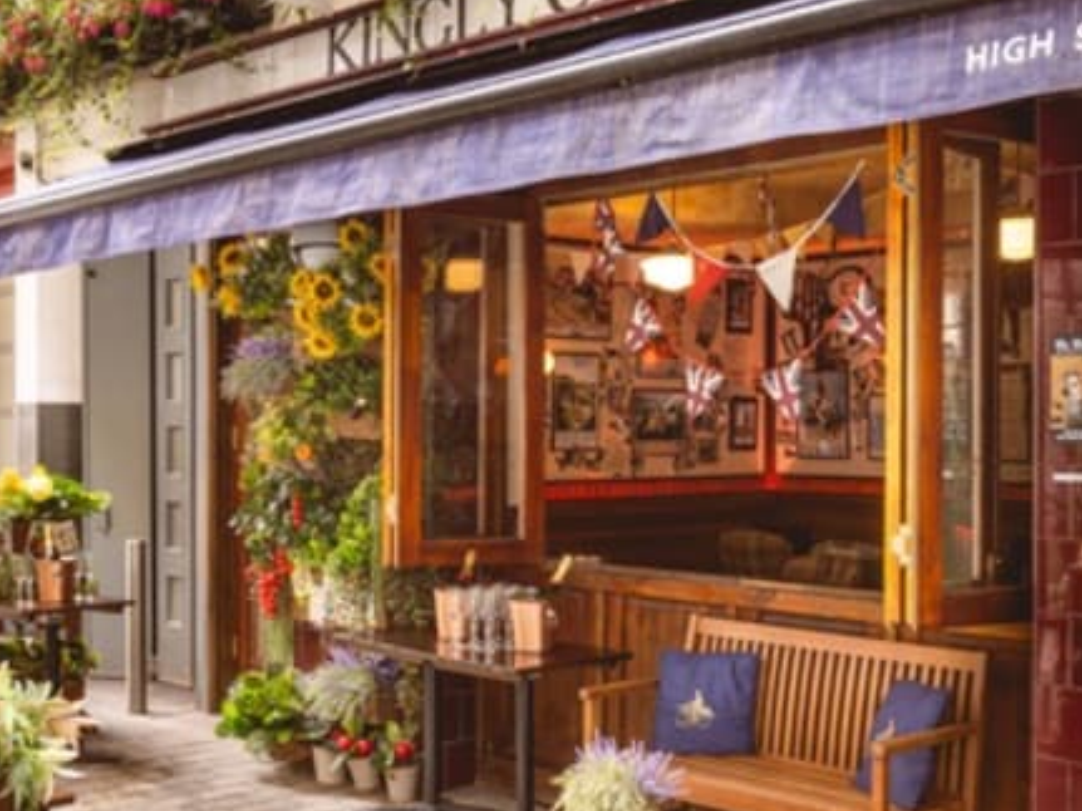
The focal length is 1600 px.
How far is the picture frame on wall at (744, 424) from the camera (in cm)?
1148.8
